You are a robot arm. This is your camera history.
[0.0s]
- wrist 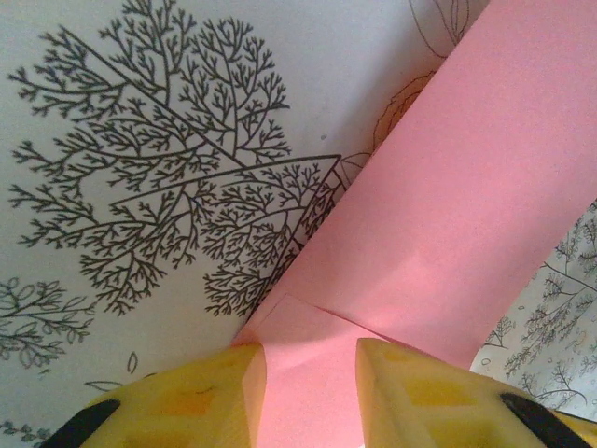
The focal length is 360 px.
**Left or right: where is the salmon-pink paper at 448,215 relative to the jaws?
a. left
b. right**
b

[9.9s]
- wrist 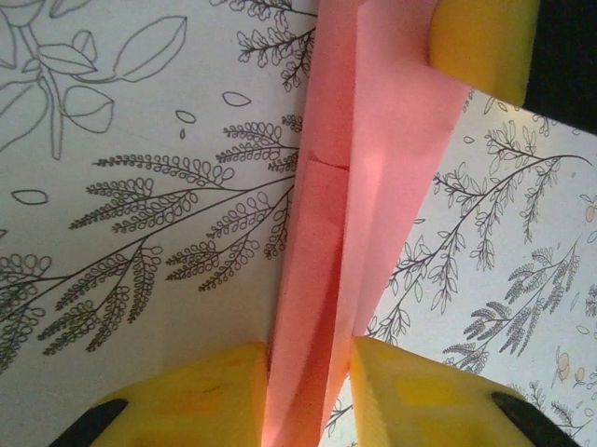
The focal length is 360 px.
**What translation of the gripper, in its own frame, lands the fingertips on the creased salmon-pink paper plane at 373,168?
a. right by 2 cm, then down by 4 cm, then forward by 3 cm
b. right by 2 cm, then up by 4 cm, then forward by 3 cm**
b

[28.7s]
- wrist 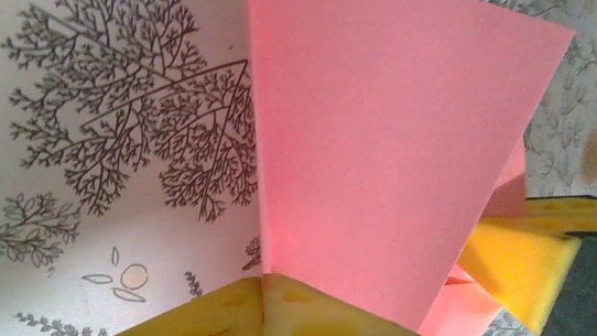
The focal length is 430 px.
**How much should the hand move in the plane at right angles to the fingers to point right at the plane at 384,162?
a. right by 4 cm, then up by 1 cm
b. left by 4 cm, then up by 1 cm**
a

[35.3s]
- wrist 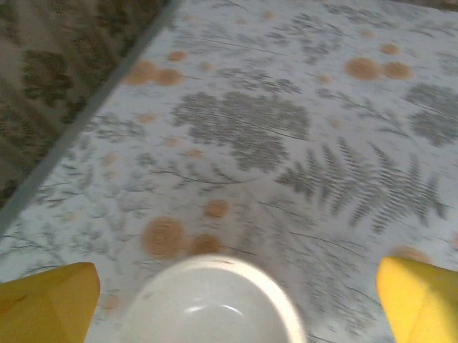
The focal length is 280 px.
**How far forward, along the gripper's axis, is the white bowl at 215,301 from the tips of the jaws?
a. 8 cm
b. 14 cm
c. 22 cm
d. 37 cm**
a

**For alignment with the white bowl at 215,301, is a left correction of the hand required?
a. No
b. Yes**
b

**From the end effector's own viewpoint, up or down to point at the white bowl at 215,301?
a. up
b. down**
b

